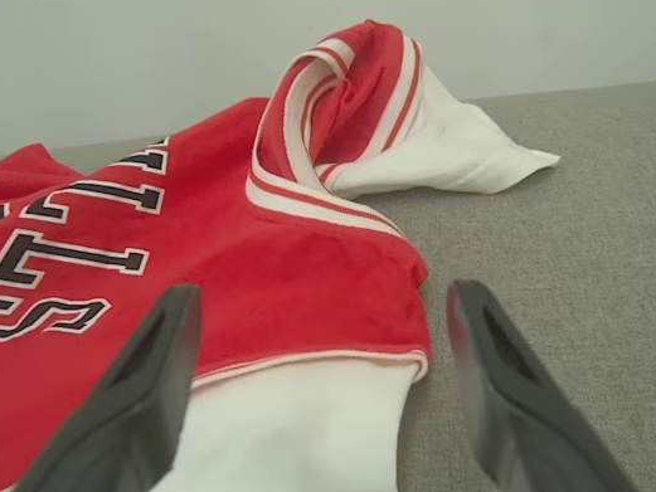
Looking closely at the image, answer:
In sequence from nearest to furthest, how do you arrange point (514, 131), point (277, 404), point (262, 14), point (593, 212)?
point (277, 404)
point (593, 212)
point (514, 131)
point (262, 14)

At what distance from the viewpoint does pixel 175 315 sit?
0.100 m

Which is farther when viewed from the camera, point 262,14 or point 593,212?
point 262,14

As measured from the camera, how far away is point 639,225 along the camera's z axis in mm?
262

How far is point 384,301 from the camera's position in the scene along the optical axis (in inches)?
8.50

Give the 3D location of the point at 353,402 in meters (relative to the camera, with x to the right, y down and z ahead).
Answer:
(0.008, 0.047, 0.185)

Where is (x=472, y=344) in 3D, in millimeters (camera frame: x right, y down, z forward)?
(22, 15, 92)

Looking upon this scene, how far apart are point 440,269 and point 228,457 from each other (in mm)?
118

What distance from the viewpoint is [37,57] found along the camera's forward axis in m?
0.638

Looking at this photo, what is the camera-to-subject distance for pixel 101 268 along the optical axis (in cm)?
28.6

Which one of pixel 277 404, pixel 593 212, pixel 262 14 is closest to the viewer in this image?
pixel 277 404

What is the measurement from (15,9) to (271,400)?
57.9cm

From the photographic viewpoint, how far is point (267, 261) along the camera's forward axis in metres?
0.244

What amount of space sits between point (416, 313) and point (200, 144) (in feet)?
0.495

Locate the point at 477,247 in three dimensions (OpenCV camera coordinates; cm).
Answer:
(6.5, 0.1, 26.5)

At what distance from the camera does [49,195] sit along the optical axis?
0.946ft

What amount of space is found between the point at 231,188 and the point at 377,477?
0.576 ft

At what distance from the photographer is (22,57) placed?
640 millimetres

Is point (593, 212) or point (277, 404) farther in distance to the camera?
point (593, 212)

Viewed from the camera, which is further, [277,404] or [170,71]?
[170,71]

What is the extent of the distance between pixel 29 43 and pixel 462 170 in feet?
1.697

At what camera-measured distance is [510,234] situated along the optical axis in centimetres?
27.0

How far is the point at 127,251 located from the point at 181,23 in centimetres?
37.6
